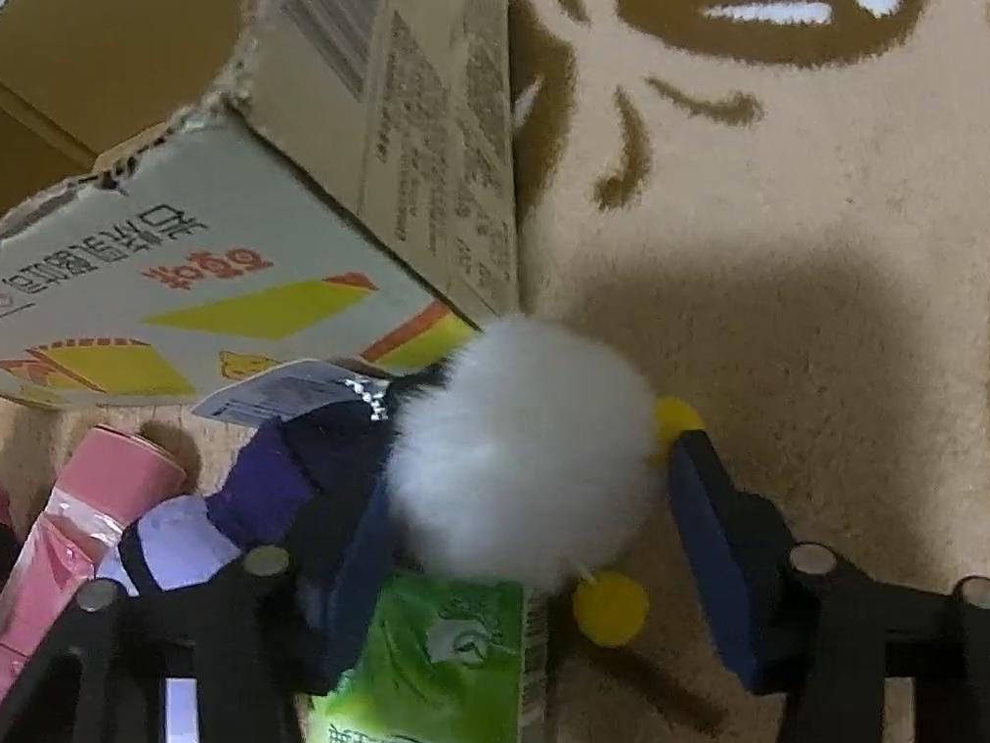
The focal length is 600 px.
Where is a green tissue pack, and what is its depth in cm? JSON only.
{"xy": [429, 741], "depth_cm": 9.4}
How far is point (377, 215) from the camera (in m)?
0.087
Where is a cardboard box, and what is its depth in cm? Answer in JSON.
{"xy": [277, 30], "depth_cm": 6.4}
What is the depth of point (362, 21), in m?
0.087
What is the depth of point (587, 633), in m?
0.113
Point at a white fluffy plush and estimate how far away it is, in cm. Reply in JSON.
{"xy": [521, 471], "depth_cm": 10.7}
